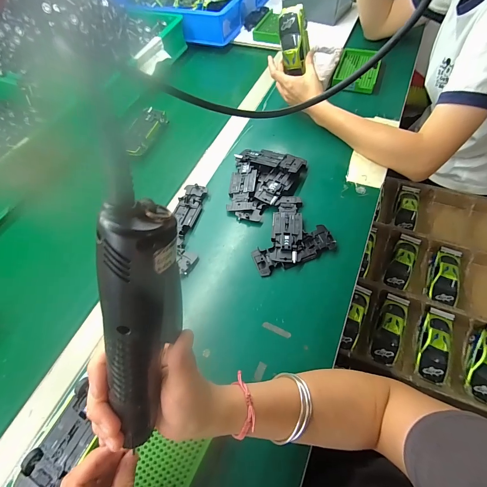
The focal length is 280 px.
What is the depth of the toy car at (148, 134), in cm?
57.4
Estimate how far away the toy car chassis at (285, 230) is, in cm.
44.7
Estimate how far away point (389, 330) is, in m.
0.506
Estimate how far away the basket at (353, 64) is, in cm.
65.7
